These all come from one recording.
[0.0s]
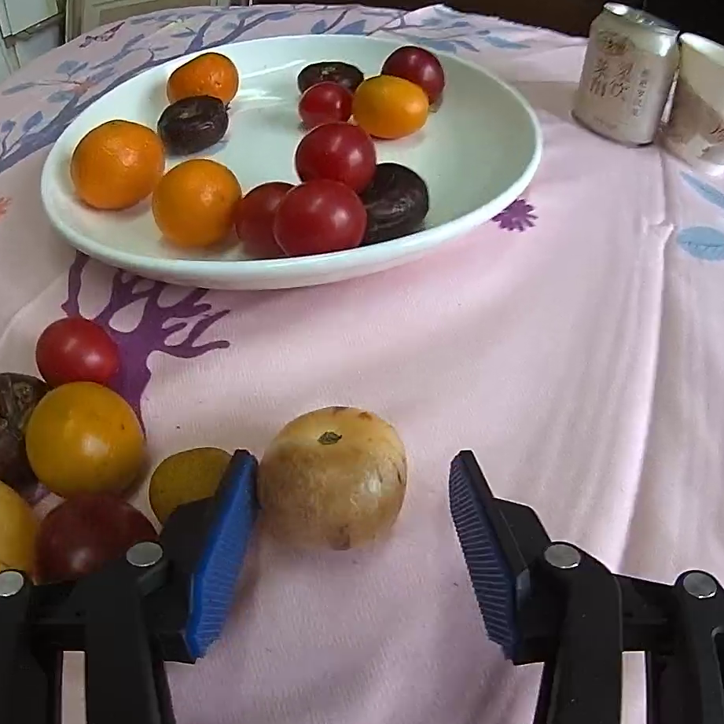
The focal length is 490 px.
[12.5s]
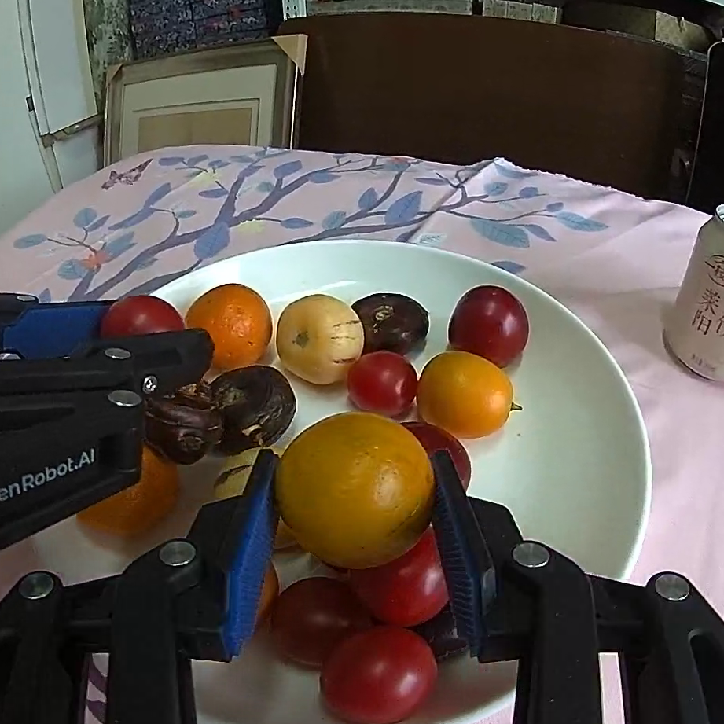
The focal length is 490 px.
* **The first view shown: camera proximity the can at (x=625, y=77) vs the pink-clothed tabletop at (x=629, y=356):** the pink-clothed tabletop
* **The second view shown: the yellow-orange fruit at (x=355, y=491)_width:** 3.6 centimetres
